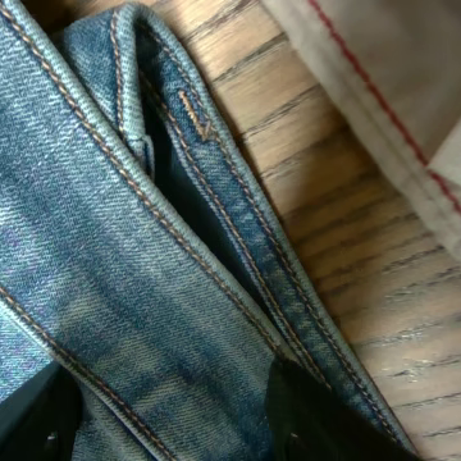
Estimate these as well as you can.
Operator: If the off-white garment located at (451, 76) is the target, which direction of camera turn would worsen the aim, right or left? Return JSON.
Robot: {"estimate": "left"}
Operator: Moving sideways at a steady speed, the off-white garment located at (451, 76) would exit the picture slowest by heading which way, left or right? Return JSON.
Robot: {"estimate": "left"}
